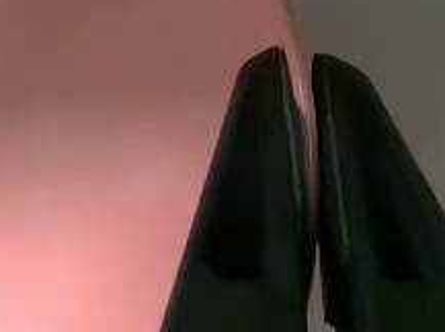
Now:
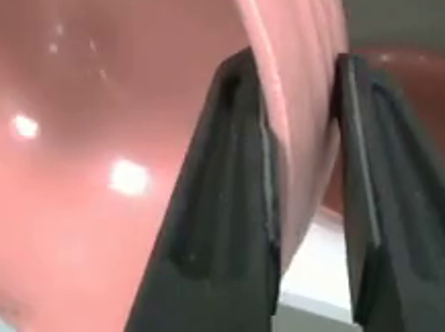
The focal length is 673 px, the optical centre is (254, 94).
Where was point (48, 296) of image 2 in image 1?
out of view
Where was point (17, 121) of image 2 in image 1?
out of view
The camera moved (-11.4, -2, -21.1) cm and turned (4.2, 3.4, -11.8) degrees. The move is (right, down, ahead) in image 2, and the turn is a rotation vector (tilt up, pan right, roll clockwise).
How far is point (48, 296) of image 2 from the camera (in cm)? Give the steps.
Same point in image 1: out of view, so can't triangulate
Depth ≈ 18.0 cm
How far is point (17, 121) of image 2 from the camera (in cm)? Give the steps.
Same point in image 1: out of view, so can't triangulate
Depth ≈ 20.0 cm
